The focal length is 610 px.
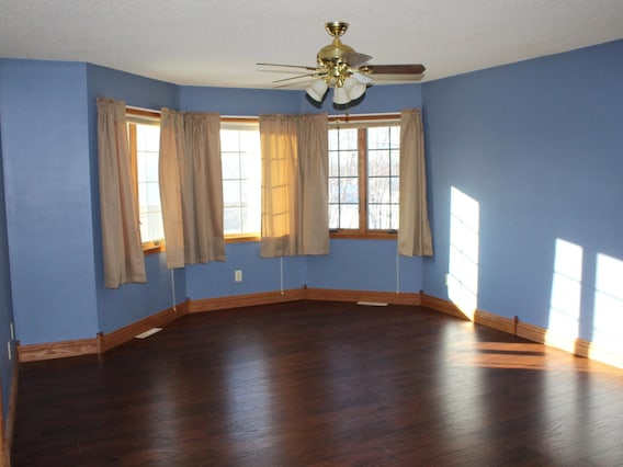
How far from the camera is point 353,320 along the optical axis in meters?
5.97

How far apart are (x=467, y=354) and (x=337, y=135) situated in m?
2.90

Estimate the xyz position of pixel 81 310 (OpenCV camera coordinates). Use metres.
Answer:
(-1.91, 0.64, 5.08)

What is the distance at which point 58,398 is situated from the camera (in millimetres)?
4164

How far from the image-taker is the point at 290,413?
382cm

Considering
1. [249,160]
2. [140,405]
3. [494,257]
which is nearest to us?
[140,405]

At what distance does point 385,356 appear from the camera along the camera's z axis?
4855 mm

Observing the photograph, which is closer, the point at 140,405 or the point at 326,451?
the point at 326,451

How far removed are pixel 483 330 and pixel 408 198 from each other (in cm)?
156

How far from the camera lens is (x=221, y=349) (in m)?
5.15

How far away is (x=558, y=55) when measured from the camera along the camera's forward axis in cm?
481

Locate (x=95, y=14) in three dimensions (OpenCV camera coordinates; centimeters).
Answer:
(-123, -125, 350)

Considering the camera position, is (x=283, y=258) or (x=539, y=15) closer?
(x=539, y=15)

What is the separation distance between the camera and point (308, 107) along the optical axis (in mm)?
6690

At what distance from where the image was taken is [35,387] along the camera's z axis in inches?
172

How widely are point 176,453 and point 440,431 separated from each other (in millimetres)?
1505

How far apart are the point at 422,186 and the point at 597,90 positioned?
209 cm

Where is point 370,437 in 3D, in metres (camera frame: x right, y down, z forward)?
(0.34, 1.17, 3.47)

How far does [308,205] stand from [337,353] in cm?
209

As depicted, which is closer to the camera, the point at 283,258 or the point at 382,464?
the point at 382,464

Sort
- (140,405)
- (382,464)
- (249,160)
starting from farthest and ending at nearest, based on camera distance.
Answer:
1. (249,160)
2. (140,405)
3. (382,464)

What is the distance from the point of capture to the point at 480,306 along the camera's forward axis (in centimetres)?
580

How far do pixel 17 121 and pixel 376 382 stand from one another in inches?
134
